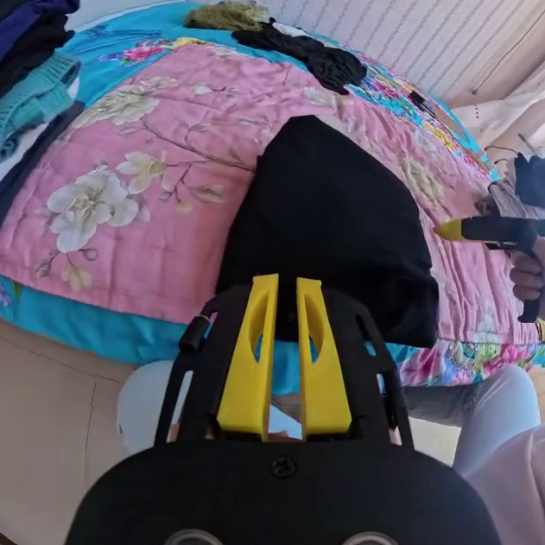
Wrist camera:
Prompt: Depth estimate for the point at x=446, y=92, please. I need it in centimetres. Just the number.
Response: 144.6

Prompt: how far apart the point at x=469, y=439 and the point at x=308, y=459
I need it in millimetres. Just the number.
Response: 583

